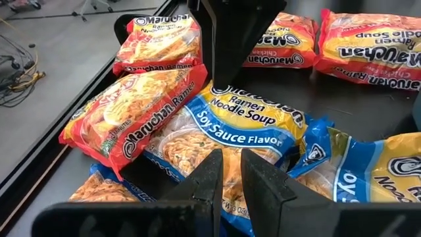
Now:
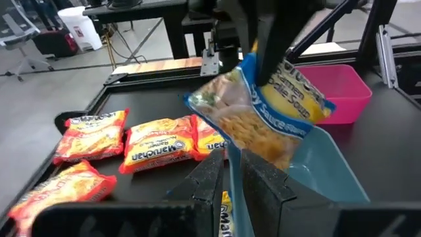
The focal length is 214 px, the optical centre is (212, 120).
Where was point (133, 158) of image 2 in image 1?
hidden
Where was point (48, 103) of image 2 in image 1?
[107, 43]
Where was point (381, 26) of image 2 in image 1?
out of view
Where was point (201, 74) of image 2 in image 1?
out of view
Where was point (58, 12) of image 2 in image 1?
out of view
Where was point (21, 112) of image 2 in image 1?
[85, 50]
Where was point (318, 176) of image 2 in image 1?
out of view
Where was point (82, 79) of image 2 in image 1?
hidden
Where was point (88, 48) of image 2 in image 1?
out of view
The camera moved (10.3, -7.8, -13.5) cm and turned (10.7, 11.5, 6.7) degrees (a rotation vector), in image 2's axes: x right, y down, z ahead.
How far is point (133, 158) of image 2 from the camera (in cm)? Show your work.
In image 1: hidden, so can't triangulate
Depth by eye ≈ 37.1 cm
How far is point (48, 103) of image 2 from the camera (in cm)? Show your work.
In image 1: (107, 43)
Lens distortion: small
Corrected for the turn = (107, 43) rotated by (-10.7, -11.5, -6.7) degrees = (47, 95)
Disparity in y = 95 - 103 = -8 px, too small to triangulate
Depth by eye ≈ 236.1 cm
